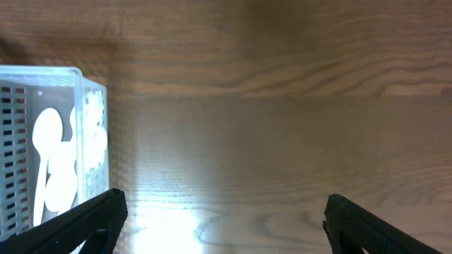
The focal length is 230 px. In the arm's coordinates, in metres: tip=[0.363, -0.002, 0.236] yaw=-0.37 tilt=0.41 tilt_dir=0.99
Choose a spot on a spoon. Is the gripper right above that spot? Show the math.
Spoon: at (47, 128)
Going straight down, the gripper lands at: (209, 144)
Offset right in the picture ≈ -0.226 m
Offset up in the picture ≈ 0.023 m
Picture right, in the arm's axes = (cos(yaw), sin(yaw)) = (cos(-0.37), sin(-0.37)) = (0.932, -0.362)
Picture up, in the arm's axes = (-sin(yaw), cos(yaw)) = (0.362, 0.932)
Move = offset right * picture right + offset up * picture up = -0.226 * (0.932, -0.362) + 0.023 * (0.362, 0.932) = (-0.202, 0.103) m
Goal = tip + move = (0.363, -0.002) + (-0.202, 0.103) = (0.161, 0.101) m
Length of the move = sqrt((-0.202)^2 + 0.103^2) = 0.227 m
Lined up (within 0.02 m)? 0.227 >= 0.02, so no
